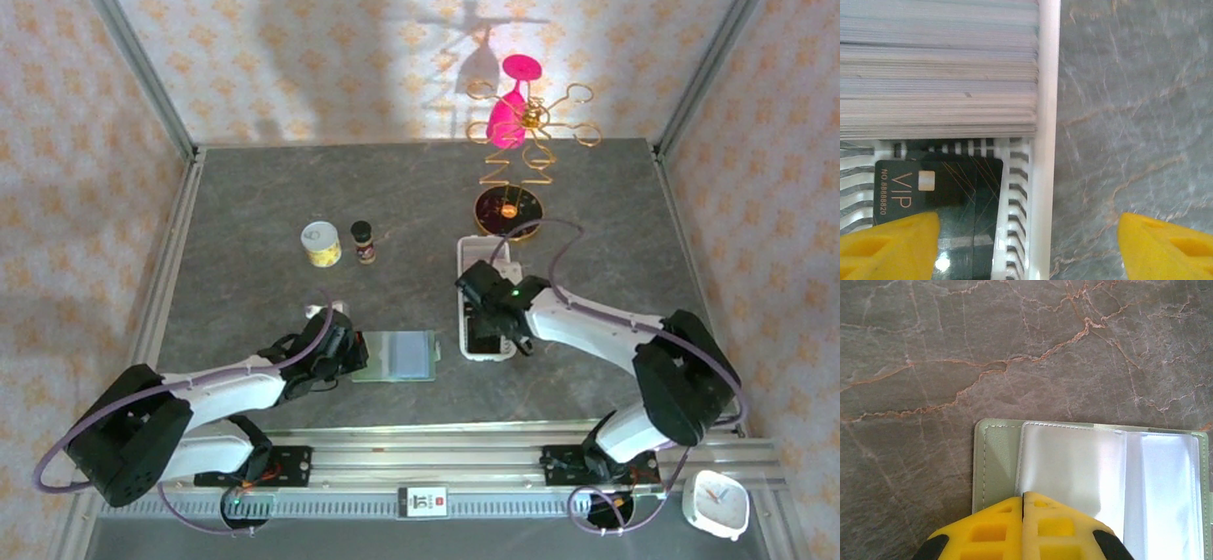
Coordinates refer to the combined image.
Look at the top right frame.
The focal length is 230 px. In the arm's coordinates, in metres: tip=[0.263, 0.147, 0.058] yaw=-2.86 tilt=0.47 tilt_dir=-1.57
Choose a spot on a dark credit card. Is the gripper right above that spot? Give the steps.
Dark credit card: at (939, 186)
Going straight down, the gripper lands at: (1025, 212)
Gap right in the image ≈ -0.045 m
Gap up in the image ≈ 0.008 m
Image right, in the arm's axes = (cos(yaw), sin(yaw)) = (cos(-2.86), sin(-2.86)) = (-0.961, -0.278)
Image up, in the arm's axes = (-sin(yaw), cos(yaw)) = (0.278, -0.961)
Move = gap right × image right + gap up × image up = -0.045 × (-0.961, -0.278) + 0.008 × (0.278, -0.961) = (0.045, 0.005) m
New position = tip + move = (0.263, 0.147) + (0.045, 0.005) = (0.308, 0.152) m
Distance to move = √(0.045² + 0.005²) = 0.045 m
Lined up (within 0.02 m)? 0.045 ≥ 0.02, so no
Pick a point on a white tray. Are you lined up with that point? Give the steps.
White tray: at (1044, 87)
Going straight down, the gripper lands at: (1025, 212)
Gap right in the image ≈ 0.007 m
Gap up in the image ≈ 0.056 m
Image right, in the arm's axes = (cos(yaw), sin(yaw)) = (cos(-2.86), sin(-2.86)) = (-0.961, -0.278)
Image up, in the arm's axes = (-sin(yaw), cos(yaw)) = (0.278, -0.961)
Move = gap right × image right + gap up × image up = 0.007 × (-0.961, -0.278) + 0.056 × (0.278, -0.961) = (0.009, -0.056) m
New position = tip + move = (0.263, 0.147) + (0.009, -0.056) = (0.272, 0.091) m
Distance to move = √(0.009² + (-0.056)²) = 0.057 m
Lined up (within 0.02 m)? 0.057 ≥ 0.02, so no
